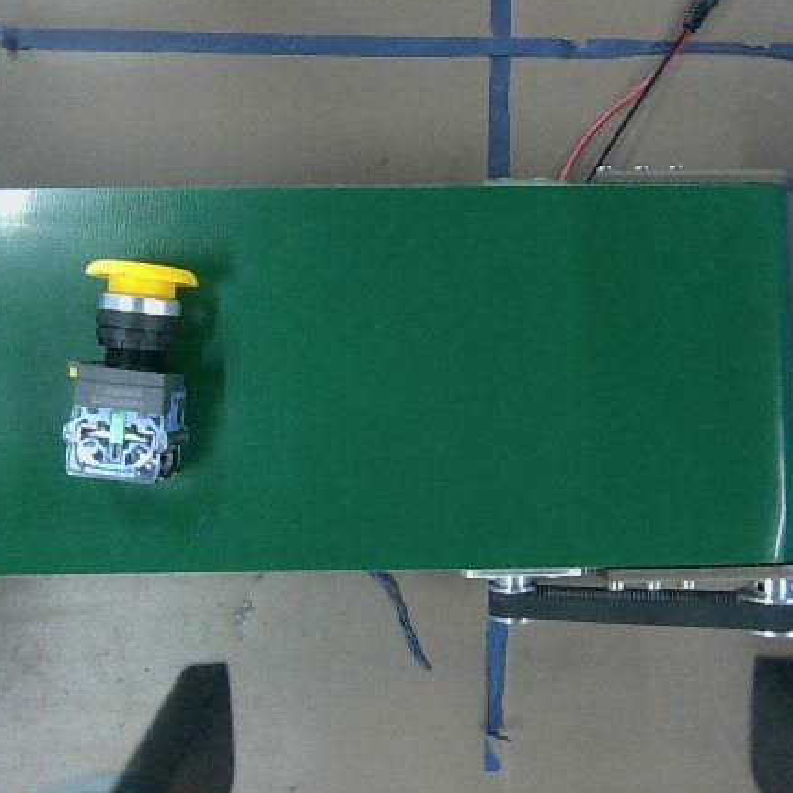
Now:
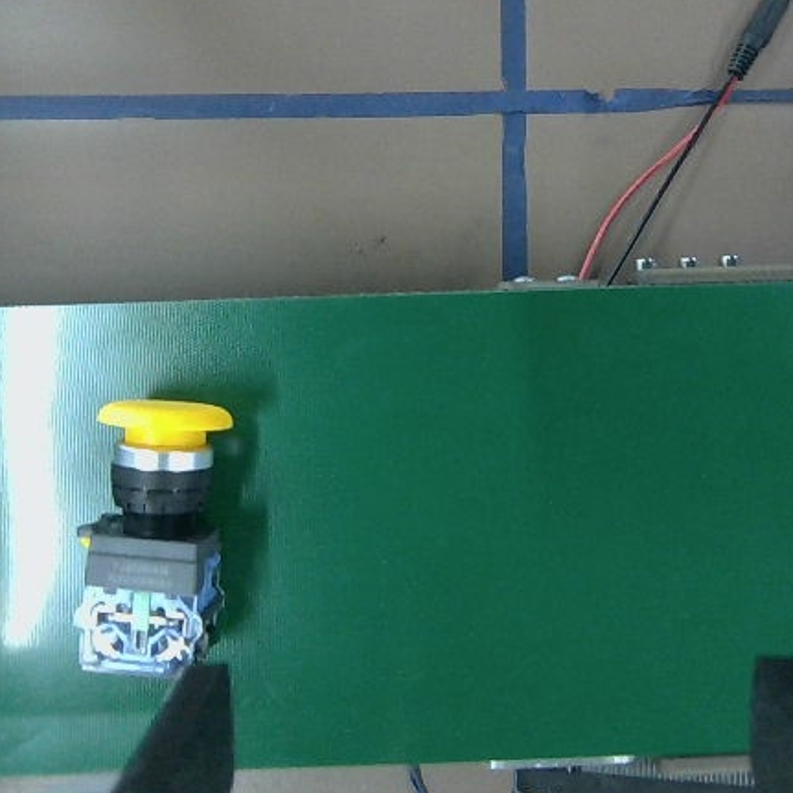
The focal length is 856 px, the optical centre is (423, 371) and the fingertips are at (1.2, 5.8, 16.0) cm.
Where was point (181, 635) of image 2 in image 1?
[150, 448]
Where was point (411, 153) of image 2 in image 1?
[411, 88]
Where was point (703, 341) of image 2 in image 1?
[647, 230]
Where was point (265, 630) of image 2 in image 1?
[223, 462]
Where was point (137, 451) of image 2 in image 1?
[117, 297]
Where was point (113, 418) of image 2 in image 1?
[98, 270]
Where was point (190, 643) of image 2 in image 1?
[157, 454]
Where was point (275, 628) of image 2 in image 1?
[231, 459]
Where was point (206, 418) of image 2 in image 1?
[176, 273]
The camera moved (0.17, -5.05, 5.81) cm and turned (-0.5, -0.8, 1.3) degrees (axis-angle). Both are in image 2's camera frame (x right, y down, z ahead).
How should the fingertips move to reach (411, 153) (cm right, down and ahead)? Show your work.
In image 1: (411, 88)
Lens distortion: small
With the camera's turn undone = (411, 88) rotated by (0.5, 0.8, -1.3) degrees = (416, 80)
Parallax in y = 80 − 153 = -73 px
Pixels from centre = 80 − 371 = -291 px
Depth = (focal length × move down − pixels from centre × move ahead) / parallax = (856 × (-5.05) − (-291) × 5.81) / (-73) = (-4322.8 − (-1690.71)) / (-73) = -2632.09 / (-73) = 36.1 cm
Right of the camera = (x − centre x) × depth / focal length = (411 − 423) × 36.1 / 856 = -0.5 cm
Down from the camera = (y − centre y) × depth / focal length = (153 − 371) × 36.1 / 856 = -9.2 cm
From the fingertips = (right, down, depth) − fingertips = (-0.5, -9.2, 36.1) − (1.2, 5.8, 16.0) = (-1.7, -15.0, 20.1) cm
Between the fingers? no
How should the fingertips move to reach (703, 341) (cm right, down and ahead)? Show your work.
In image 1: (647, 230)
Lens distortion: small
With the camera's turn undone = (647, 230) rotated by (0.5, 0.8, -1.3) degrees = (657, 217)
Parallax in y = 217 − 341 = -124 px
Pixels from centre = 217 − 371 = -154 px
Depth = (focal length × move down − pixels from centre × move ahead) / parallax = (856 × (-5.05) − (-154) × 5.81) / (-124) = (-4322.8 − (-894.74)) / (-124) = -3428.06 / (-124) = 27.6 cm
Right of the camera = (x − centre x) × depth / focal length = (703 − 423) × 27.6 / 856 = 9.0 cm
Down from the camera = (y − centre y) × depth / focal length = (341 − 371) × 27.6 / 856 = -1.0 cm
From the fingertips = (right, down, depth) − fingertips = (9.0, -1.0, 27.6) − (1.2, 5.8, 16.0) = (7.8, -6.8, 11.6) cm
Between the fingers? no
